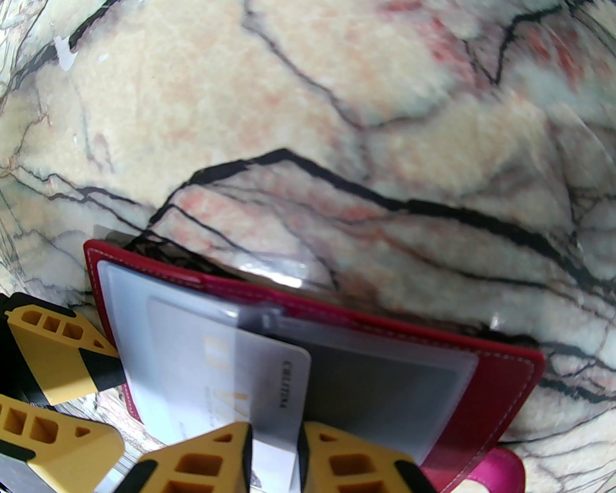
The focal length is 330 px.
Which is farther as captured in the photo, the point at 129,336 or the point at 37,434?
the point at 129,336

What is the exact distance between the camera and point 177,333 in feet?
0.310

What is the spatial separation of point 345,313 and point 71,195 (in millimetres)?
117

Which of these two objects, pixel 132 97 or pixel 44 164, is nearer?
pixel 132 97

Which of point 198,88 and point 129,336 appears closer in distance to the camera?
point 198,88

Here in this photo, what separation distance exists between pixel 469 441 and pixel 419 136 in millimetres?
87

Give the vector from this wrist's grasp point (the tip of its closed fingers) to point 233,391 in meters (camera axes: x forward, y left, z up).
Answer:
(0.003, 0.016, 0.005)

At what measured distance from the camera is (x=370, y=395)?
0.077m

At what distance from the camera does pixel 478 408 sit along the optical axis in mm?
66

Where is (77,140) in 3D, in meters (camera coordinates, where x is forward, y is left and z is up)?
(0.104, 0.080, 0.043)

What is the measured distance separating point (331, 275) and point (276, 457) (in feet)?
0.238

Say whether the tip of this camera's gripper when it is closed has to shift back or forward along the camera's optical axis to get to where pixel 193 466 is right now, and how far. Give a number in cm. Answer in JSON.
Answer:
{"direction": "back", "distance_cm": 2.3}

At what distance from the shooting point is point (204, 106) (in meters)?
0.079

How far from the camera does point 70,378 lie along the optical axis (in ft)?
0.395

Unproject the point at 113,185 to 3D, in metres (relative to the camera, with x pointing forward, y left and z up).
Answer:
(0.101, 0.058, 0.022)

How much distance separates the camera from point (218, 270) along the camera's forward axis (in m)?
0.093

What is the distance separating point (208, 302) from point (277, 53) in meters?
0.067

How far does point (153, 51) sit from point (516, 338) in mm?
132

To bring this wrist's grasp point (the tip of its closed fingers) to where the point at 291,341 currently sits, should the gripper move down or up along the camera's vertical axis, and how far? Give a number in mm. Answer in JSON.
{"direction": "up", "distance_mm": 25}

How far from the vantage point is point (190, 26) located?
72mm

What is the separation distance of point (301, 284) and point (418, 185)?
3.9 cm

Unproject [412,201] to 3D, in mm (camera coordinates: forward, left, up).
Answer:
(66, -29, 10)

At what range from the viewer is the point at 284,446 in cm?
9.5

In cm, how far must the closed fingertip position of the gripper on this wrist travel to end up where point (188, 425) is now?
5.0

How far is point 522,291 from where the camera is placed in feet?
0.197
